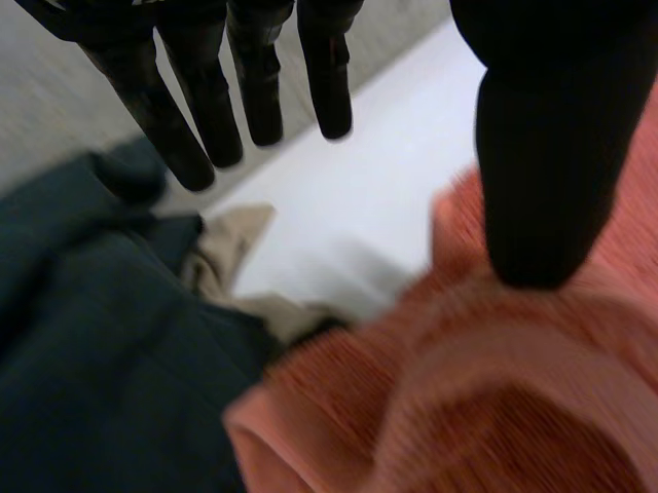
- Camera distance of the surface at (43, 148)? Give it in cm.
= 48.4
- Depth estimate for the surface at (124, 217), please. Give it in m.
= 0.231
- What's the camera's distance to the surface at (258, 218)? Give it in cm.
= 38.1
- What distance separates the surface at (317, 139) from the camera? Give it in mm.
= 467
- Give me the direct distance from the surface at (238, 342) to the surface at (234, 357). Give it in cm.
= 0.7
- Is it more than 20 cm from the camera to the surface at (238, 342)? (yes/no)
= no
